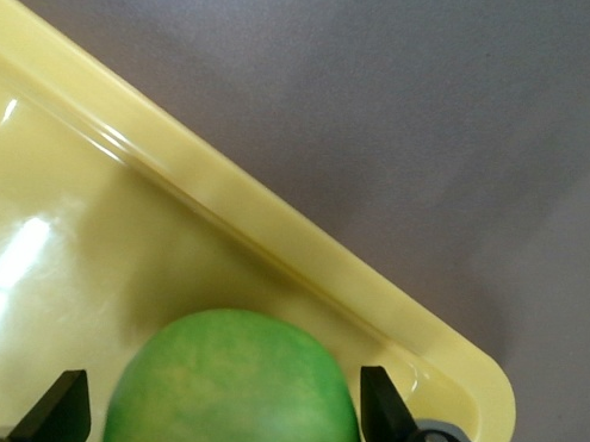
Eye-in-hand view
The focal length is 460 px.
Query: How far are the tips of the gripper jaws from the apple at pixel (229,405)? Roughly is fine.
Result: 5 cm
